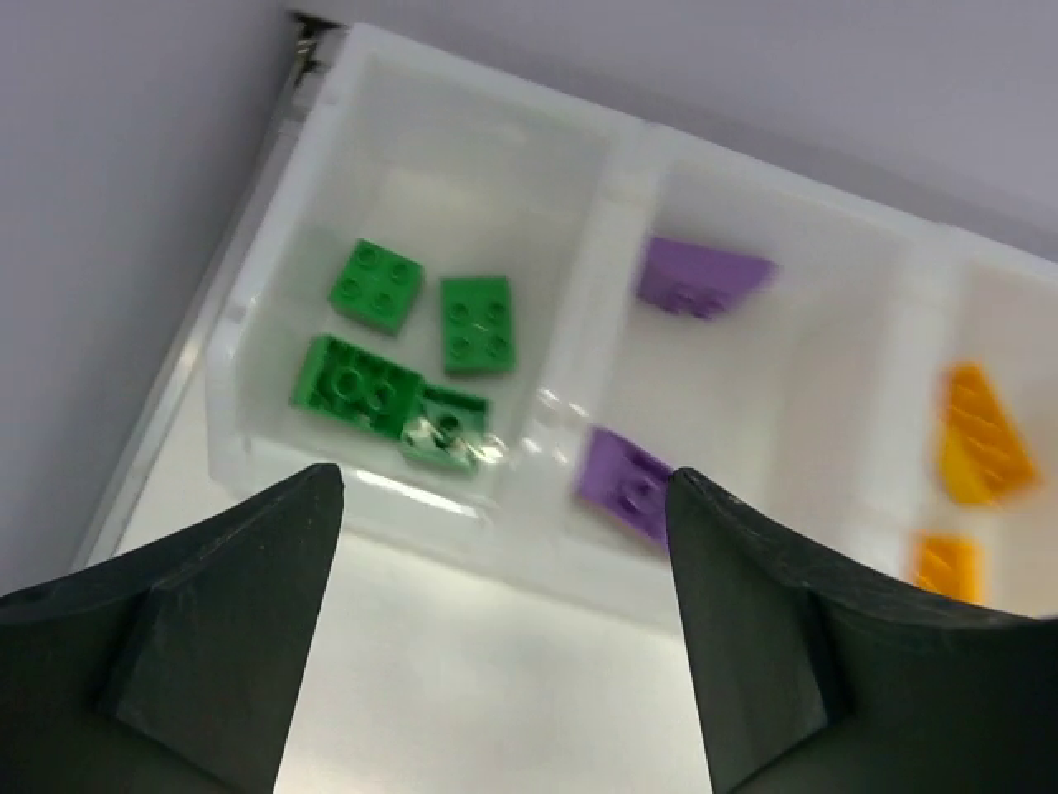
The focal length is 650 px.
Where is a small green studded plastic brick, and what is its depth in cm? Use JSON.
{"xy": [376, 288], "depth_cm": 28.4}
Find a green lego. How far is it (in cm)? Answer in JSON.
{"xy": [447, 425], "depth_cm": 26.8}
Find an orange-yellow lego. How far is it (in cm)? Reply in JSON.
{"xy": [986, 463], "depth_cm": 28.6}
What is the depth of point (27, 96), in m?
0.21
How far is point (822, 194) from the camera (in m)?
0.25
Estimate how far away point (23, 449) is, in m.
0.26
